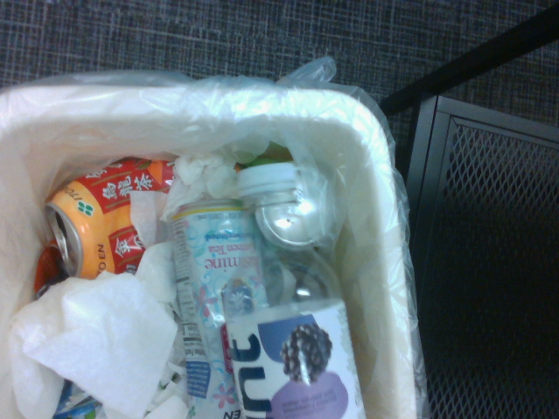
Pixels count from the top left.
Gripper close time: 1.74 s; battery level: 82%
The point at (46, 101) vs the point at (61, 275), which is nearer the lens? The point at (46, 101)
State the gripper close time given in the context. 1.74 s
How far do you reckon the orange can at (88, 219) is from the point at (46, 101) in meters? Approx. 0.097 m
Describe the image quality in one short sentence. The image is slightly soft and grainy, with dim surroundings.
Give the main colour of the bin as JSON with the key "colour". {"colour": "white"}
camera to the orange can at (88, 219) distance pls
In meters, please. Approx. 0.322 m
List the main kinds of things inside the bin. Drink cans, plastic bottles, crumpled paper
Tell me the distance between the point at (260, 240) and the point at (156, 345). In meters, please. Approx. 0.083 m
